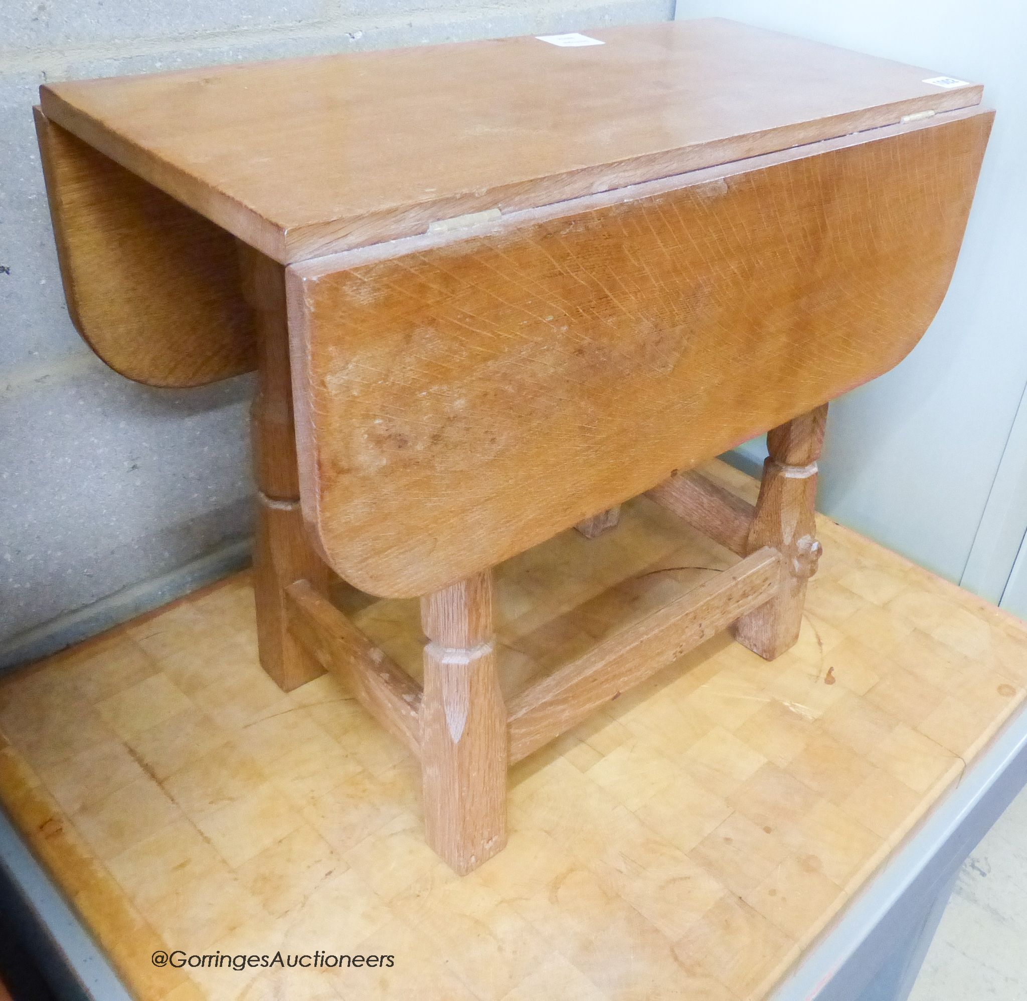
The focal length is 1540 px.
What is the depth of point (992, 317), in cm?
143.5
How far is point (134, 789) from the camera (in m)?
1.246
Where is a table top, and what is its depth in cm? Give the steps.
Position in the image: (480, 126)
Endpoints: (62, 126), (976, 90)
Size in the image = sqrt((976 - 62)**2 + (126 - 90)**2) = 915 px
True size ~ 63.0 cm
Distance from the camera = focal length * true size / size in the image = 1540 * 63.0 / 915 = 106.0 cm
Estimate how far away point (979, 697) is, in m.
1.381
